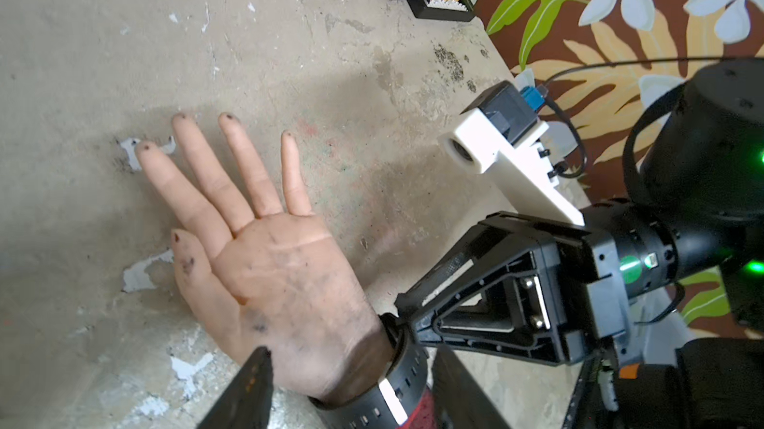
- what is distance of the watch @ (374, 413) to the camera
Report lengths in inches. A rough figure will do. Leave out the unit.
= 6
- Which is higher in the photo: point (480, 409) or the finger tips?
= the finger tips
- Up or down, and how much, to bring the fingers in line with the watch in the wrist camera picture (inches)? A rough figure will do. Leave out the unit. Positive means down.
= 3
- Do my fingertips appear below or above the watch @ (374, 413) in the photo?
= above
